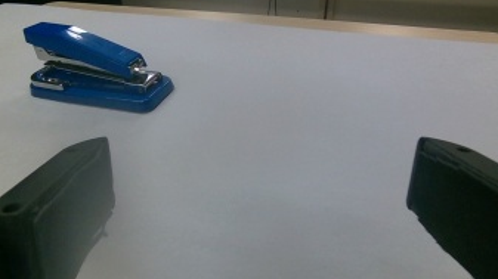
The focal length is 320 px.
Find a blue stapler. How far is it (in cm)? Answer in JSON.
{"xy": [93, 73], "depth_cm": 27.8}
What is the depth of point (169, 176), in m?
0.20
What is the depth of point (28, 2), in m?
0.95
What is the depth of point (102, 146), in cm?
8.5
